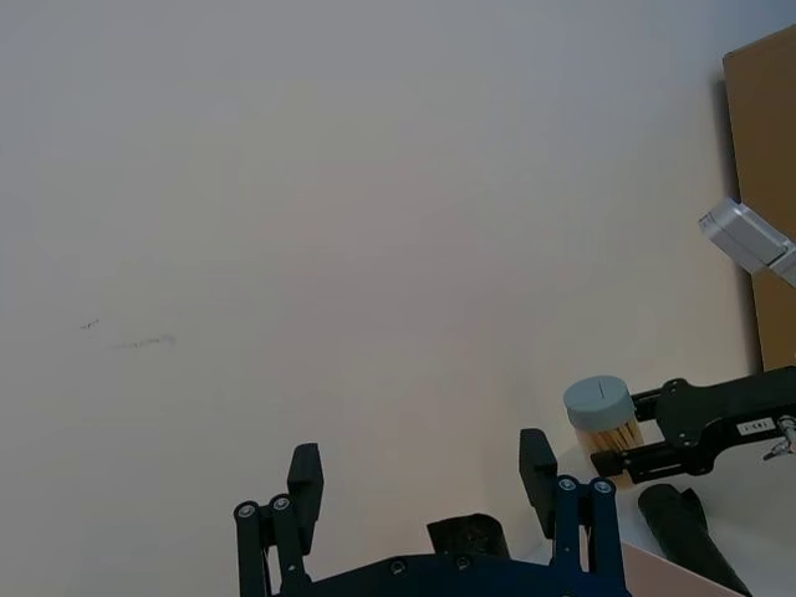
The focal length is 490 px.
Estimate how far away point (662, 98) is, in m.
0.702
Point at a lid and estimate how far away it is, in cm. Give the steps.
Pixel: (598, 403)
Endpoints: (567, 413), (629, 395)
Size in the image = √((629 - 567)² + (413 - 395)²) = 65 px
True size ≈ 4.8 cm
Distance from the camera = focal length × true size / size in the image = 490 × 4.8 / 65 = 36.2 cm
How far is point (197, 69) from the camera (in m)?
0.368
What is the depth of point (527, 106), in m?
0.554
